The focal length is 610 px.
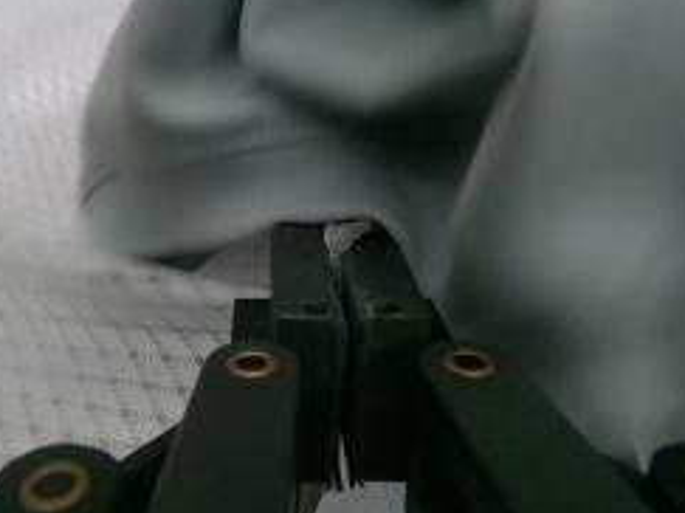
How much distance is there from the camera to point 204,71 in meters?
0.122

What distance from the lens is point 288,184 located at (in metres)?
0.116

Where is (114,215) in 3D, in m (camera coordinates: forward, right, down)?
(0.154, -0.060, -0.011)

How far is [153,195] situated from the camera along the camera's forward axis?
0.455 feet

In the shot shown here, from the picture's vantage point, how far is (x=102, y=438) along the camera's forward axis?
5.02 inches

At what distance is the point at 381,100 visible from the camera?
10.7 centimetres

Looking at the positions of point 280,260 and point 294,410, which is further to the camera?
point 280,260

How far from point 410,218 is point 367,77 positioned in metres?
0.026

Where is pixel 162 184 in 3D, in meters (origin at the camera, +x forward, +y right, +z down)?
(0.136, -0.041, -0.016)

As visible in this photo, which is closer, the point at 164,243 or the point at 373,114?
the point at 373,114

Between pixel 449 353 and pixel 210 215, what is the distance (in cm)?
6.9

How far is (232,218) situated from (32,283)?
0.232 feet

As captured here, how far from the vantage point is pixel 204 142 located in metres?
0.123

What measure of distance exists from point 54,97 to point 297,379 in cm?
17.4

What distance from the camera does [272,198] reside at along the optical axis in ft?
0.385

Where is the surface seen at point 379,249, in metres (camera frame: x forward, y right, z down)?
(0.097, 0.005, -0.001)

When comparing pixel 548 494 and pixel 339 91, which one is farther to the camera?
pixel 339 91

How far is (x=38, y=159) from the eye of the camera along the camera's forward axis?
0.598 feet

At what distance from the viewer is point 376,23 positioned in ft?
0.355

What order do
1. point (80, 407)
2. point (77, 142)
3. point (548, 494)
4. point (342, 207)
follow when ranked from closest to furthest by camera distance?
point (548, 494) < point (342, 207) < point (80, 407) < point (77, 142)

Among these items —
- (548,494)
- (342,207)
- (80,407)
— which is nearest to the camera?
(548,494)

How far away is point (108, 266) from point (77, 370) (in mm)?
29
